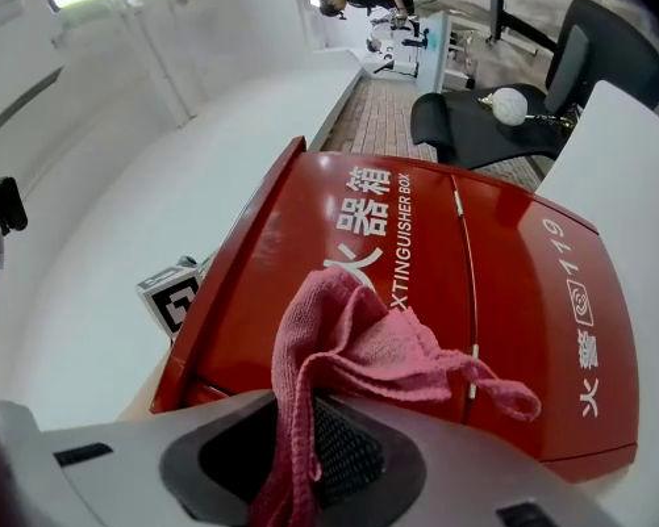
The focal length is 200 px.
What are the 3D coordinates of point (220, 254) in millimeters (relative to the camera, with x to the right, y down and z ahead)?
(-95, -10, 159)

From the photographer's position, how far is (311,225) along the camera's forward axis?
0.18m

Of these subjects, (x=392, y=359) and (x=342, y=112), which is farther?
(x=342, y=112)

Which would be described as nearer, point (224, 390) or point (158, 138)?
point (224, 390)

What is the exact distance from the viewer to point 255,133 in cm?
96.1

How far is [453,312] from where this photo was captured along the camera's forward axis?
135 millimetres

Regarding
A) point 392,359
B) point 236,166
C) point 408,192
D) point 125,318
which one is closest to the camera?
point 392,359

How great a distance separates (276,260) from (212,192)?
0.72m

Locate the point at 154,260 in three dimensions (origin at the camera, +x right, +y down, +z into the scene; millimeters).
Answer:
(-584, -29, 519)

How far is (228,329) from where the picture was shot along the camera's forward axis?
12.9cm

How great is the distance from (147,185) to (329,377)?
4.433 feet

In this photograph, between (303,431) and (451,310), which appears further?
(451,310)

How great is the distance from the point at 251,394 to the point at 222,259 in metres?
0.12

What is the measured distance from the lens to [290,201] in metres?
0.20

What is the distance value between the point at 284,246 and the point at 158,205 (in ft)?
3.06

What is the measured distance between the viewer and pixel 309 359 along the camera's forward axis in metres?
0.09

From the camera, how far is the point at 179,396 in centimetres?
9.6

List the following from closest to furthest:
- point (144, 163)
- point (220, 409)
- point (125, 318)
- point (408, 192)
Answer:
point (220, 409) → point (408, 192) → point (125, 318) → point (144, 163)

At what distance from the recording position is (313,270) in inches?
6.08

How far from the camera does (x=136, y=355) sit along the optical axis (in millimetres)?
344

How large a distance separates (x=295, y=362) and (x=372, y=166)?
22.8cm

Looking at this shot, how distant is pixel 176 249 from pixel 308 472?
69.6 cm

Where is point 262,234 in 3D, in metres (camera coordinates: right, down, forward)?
(-0.061, -0.028, 0.176)
